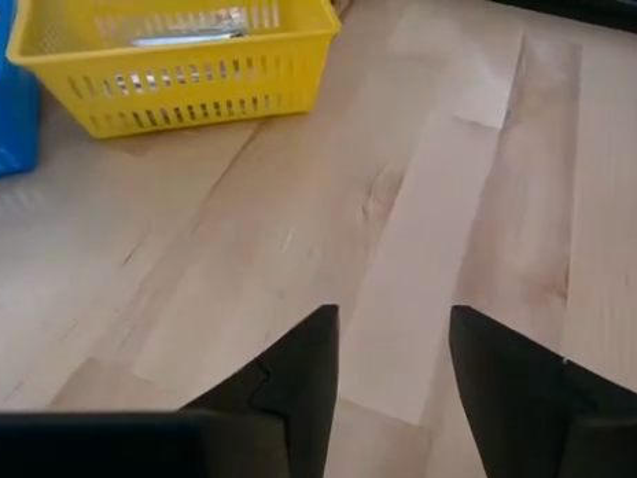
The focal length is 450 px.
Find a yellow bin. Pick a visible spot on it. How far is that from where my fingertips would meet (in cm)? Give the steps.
Where the fingertips would meet: at (397, 329), depth ≈ 11.0 cm
Yellow bin: at (135, 89), depth ≈ 22.1 cm
Ahead = object depth − fingertip depth = 22.1 − 11.0 = 11.1 cm
Right of the fingertips ≈ -12.1 cm
Down from the fingertips ≈ -10.0 cm
Straight-line distance = √(ahead² + right² + down²) = √(11.1² + (-12.1)² + (-10.0)²) = 19.2 cm
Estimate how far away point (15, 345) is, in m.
0.177
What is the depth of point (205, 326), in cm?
18.8
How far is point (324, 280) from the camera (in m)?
0.204
